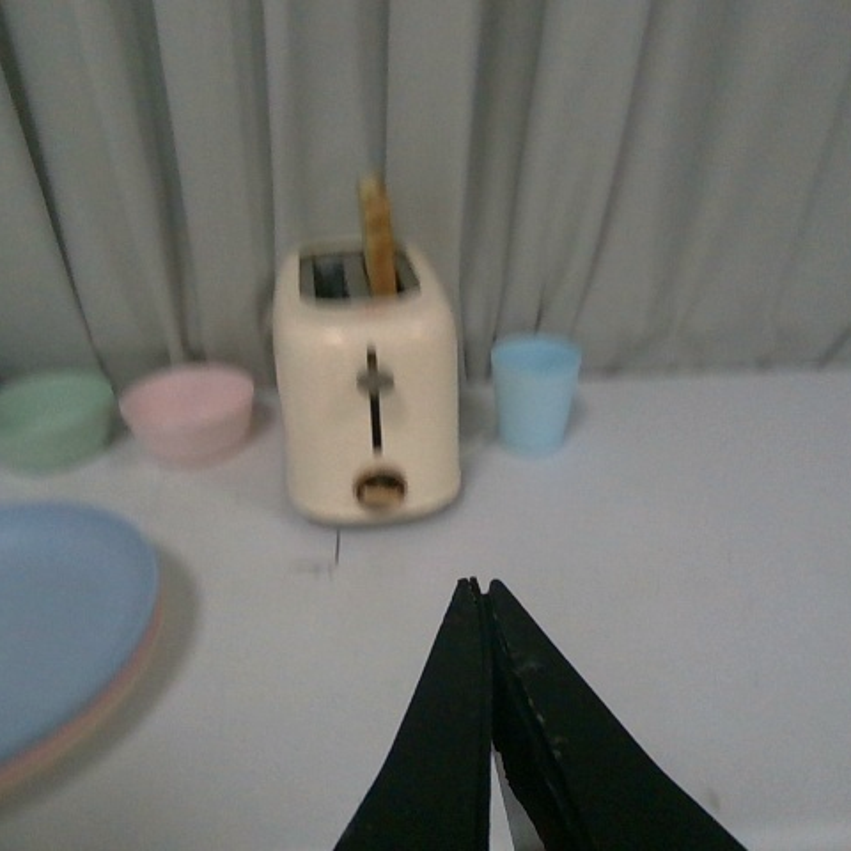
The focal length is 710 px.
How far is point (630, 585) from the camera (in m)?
0.472
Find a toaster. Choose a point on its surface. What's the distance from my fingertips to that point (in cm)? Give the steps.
Where the fingertips would meet: at (449, 593), depth ≈ 10.0 cm
Toaster: at (364, 362), depth ≈ 45.2 cm
Forward = object depth - fingertip depth = 45.2 - 10.0 = 35.2 cm
Right of the fingertips ≈ -2.7 cm
Down from the fingertips ≈ -6.8 cm
Straight-line distance = sqrt(forward^2 + right^2 + down^2) = sqrt(35.2^2 + (-2.7)^2 + (-6.8)^2) = 36.0 cm
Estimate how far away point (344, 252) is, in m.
0.599
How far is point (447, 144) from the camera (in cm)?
56.6
